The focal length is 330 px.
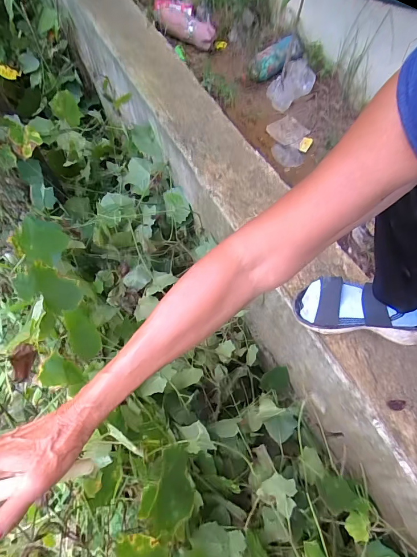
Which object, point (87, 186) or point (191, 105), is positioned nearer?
point (191, 105)

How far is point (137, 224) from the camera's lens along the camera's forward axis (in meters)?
0.979

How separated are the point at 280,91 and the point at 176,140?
1.872 feet

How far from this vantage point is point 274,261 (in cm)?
29.8

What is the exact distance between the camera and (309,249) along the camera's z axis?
0.925 feet

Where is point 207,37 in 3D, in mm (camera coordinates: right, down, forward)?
(-5, -909, 1263)

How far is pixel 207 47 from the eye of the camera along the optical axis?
126.2 centimetres

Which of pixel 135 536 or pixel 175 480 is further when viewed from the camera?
pixel 175 480

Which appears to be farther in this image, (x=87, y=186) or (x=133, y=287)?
(x=87, y=186)

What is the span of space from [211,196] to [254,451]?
2.047ft

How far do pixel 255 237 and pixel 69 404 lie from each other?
0.225 metres

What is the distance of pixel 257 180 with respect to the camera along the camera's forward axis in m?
0.744

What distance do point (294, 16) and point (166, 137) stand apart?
0.769 meters

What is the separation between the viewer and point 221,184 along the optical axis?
2.498ft

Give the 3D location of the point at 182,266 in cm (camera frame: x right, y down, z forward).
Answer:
(-9.2, -4.1, 116.1)

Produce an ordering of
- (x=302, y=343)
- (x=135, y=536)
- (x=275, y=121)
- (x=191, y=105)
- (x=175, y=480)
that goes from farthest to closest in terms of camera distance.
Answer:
(x=275, y=121), (x=191, y=105), (x=302, y=343), (x=175, y=480), (x=135, y=536)

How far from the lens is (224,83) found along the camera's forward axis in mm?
1026

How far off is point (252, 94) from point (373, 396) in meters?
1.045

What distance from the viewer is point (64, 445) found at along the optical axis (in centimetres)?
27.2

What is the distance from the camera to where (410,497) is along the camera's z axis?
1.790ft

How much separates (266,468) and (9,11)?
2191 mm

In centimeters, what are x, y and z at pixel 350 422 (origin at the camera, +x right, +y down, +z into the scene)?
(26.7, 27.0, 62.6)

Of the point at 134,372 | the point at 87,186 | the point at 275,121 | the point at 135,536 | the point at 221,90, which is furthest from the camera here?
the point at 87,186
